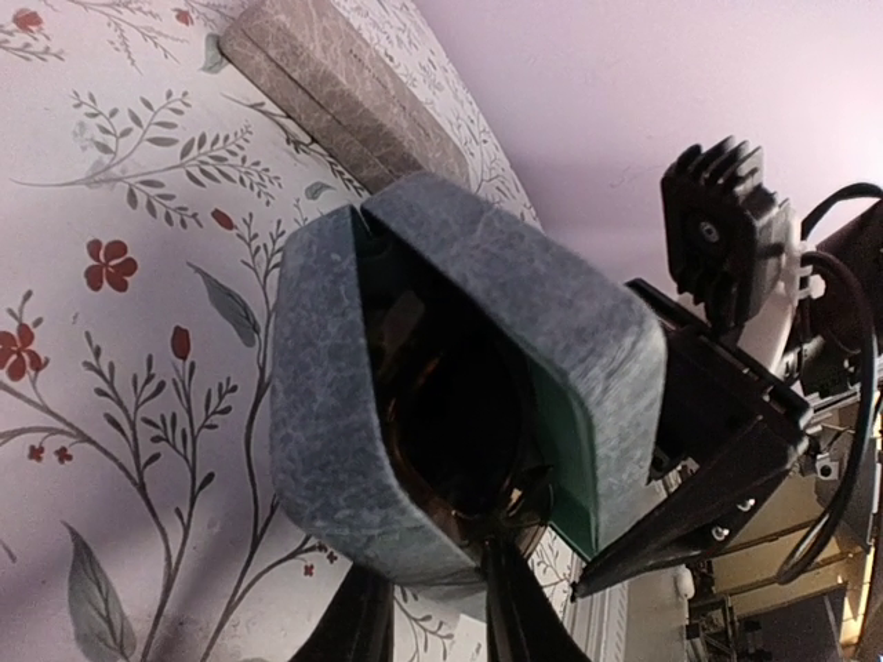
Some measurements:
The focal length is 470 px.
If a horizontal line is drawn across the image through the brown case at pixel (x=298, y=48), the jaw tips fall below it.
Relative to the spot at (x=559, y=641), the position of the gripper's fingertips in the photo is higher.
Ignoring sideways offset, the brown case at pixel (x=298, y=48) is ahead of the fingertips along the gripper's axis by 139 mm.
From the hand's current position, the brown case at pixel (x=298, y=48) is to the left.
